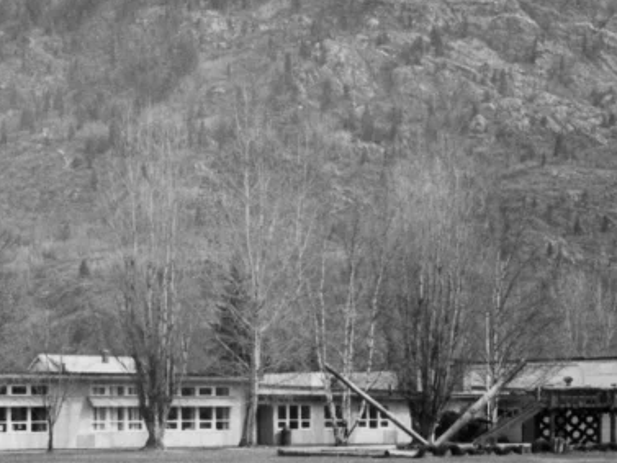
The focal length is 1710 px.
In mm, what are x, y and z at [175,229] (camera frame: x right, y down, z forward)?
(-5369, -66, 69071)

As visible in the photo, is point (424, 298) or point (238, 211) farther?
point (238, 211)

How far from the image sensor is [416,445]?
54.0 meters

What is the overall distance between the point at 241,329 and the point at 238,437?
17.8ft

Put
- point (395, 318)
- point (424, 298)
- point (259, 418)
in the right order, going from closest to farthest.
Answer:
point (424, 298) < point (395, 318) < point (259, 418)

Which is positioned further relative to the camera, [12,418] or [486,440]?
[12,418]

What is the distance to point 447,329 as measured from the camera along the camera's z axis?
179ft

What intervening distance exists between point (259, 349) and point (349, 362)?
14.5ft

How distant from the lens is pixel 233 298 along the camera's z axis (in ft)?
249

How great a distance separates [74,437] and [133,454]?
10516 mm

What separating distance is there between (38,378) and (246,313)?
8767 mm

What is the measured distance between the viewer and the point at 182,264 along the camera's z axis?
73.4m

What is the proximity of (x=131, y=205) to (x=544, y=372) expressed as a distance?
68.8 feet

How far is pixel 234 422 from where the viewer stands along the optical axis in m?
76.4

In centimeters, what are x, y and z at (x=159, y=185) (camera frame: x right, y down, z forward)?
(-612, -188, 7004)

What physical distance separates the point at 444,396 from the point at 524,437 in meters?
20.2

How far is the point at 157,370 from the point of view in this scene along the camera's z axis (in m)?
64.8

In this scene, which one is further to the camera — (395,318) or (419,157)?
(419,157)

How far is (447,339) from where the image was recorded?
179 feet

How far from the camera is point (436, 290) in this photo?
56.1 meters

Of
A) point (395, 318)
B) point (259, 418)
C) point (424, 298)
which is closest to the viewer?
point (424, 298)

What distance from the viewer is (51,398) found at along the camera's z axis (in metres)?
67.7

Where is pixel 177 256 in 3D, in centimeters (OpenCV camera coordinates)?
(-536, 101, 6988)
